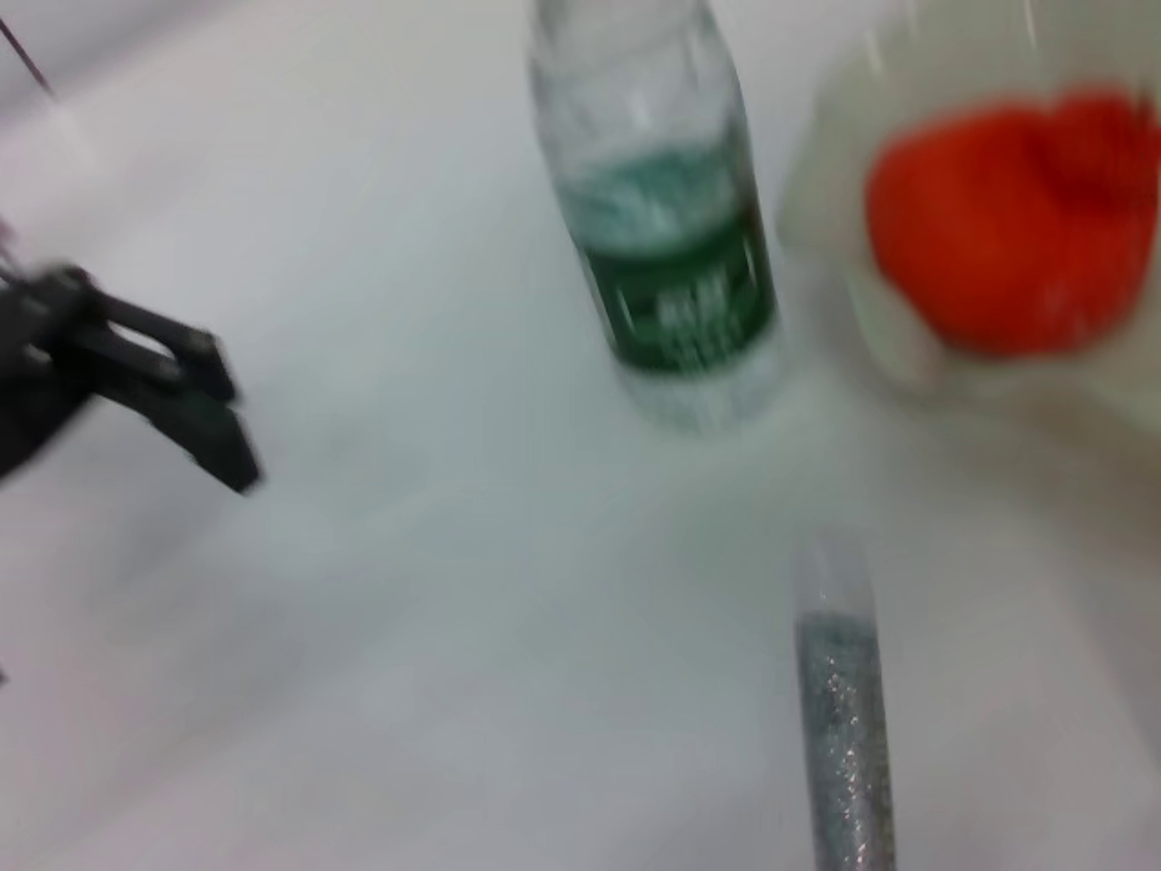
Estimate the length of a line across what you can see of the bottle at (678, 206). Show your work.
Physical size ≈ 5.6 cm
Opposite edges: (566, 225), (754, 194)
Apparent size = √((754 - 566)² + (225 - 194)²) = 191 px
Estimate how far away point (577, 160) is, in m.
0.304
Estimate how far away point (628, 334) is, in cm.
34.5
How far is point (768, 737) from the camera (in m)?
0.302
